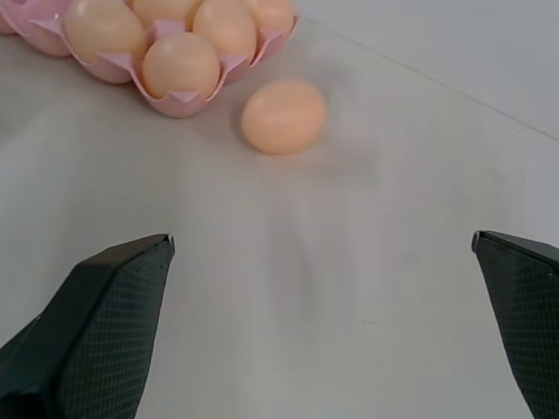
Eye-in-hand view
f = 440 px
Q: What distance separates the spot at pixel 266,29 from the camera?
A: Close to 286 millimeters.
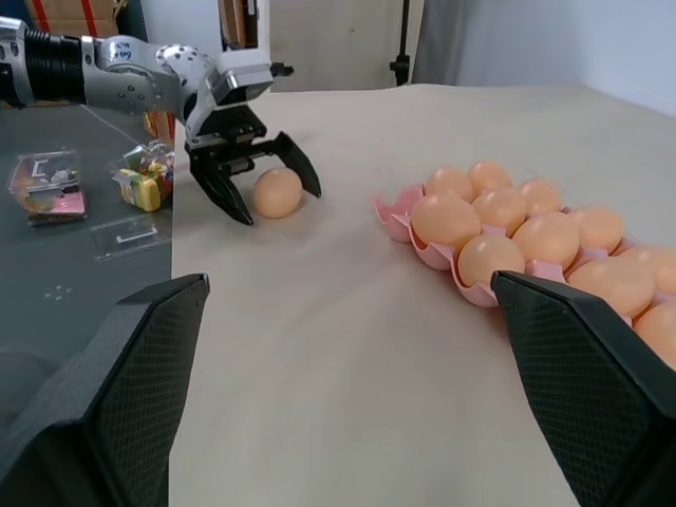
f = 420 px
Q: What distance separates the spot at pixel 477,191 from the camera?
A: Close to 352 millimeters.
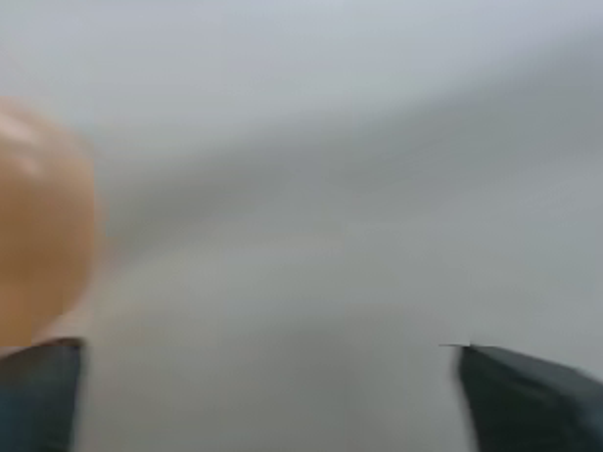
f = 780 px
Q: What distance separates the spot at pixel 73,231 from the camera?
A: Close to 113 millimeters.
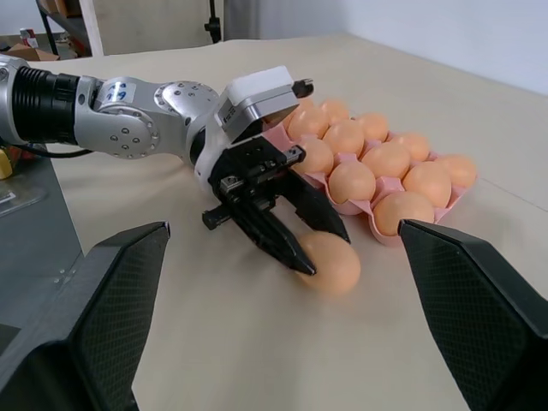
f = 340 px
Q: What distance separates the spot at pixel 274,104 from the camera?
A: Close to 198 millimeters.
